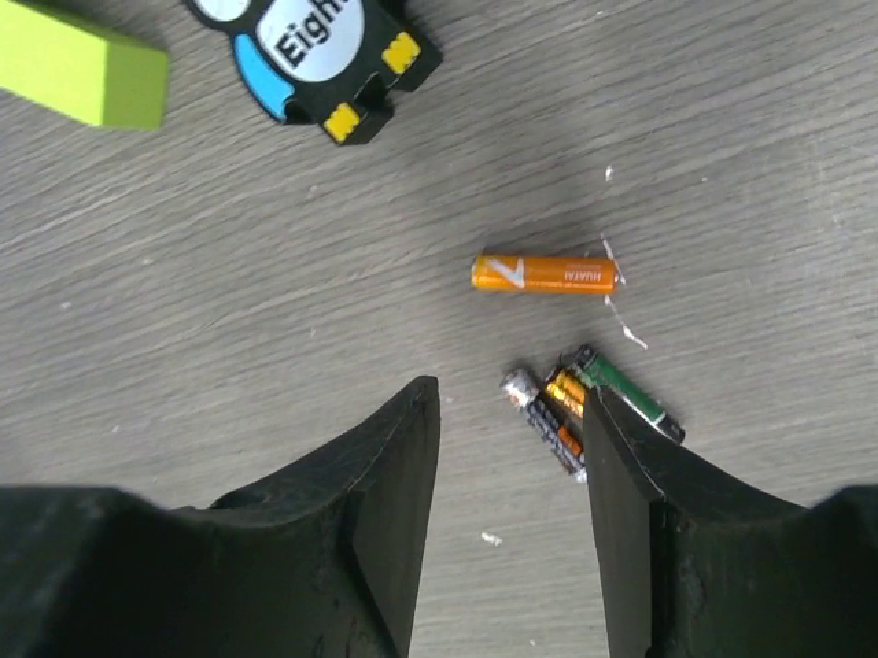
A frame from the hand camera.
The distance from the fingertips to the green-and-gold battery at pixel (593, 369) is 43 mm.
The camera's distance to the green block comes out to 165 mm.
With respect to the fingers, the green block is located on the left.
